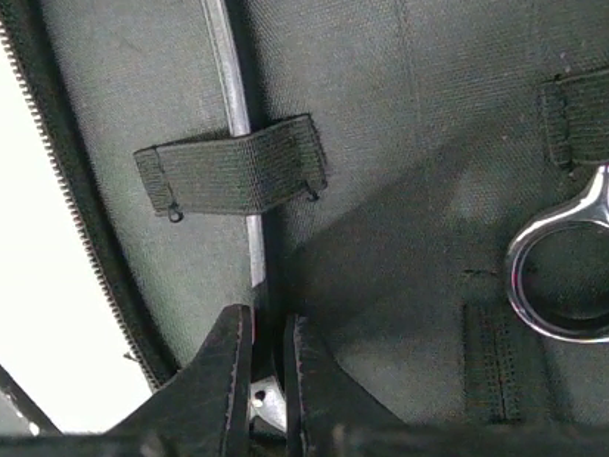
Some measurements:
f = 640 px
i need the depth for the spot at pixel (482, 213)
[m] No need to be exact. 0.12 m.
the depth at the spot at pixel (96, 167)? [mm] 154 mm.
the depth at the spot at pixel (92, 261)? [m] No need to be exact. 0.16 m.
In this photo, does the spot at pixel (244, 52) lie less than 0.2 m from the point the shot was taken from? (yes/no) Yes.
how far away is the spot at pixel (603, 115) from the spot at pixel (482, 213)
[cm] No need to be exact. 3 cm.
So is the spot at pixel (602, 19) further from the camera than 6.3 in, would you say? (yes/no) No.
